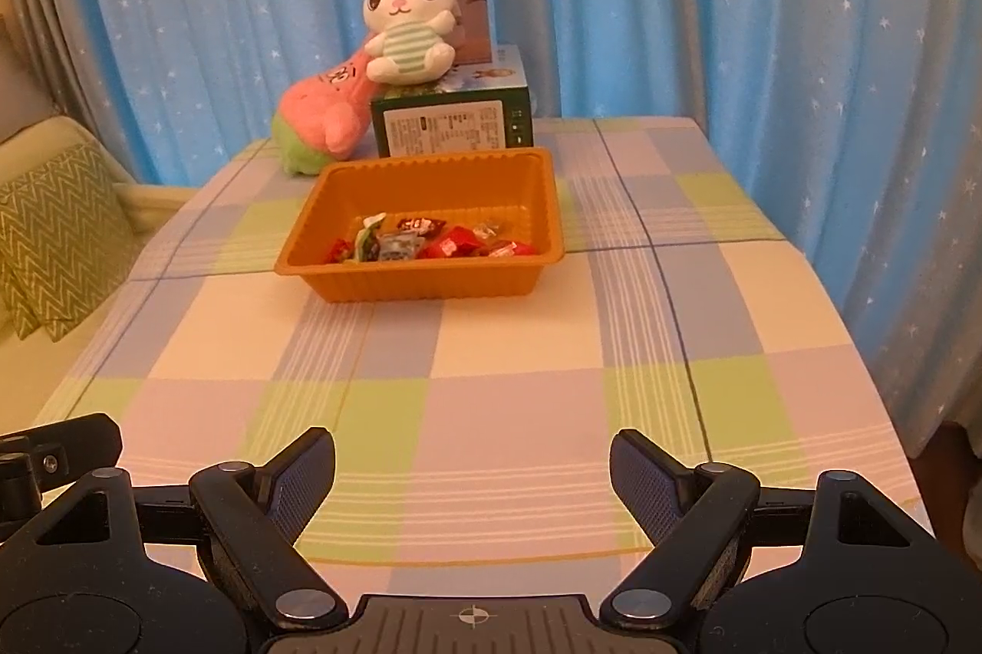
Operator: A crop window starts centred on the image; to bring it closer to the pink-and-green plush toy, should it slide right or left?
Robot: left
Operator: A horizontal line sweeps down the photo from the top edge. Which of the pink-and-green plush toy or the white rabbit plush does it touch first?
Robot: the white rabbit plush
Operator: To put the pink-and-green plush toy at the image centre by turning the camera, should the camera turn left or right?
Robot: left
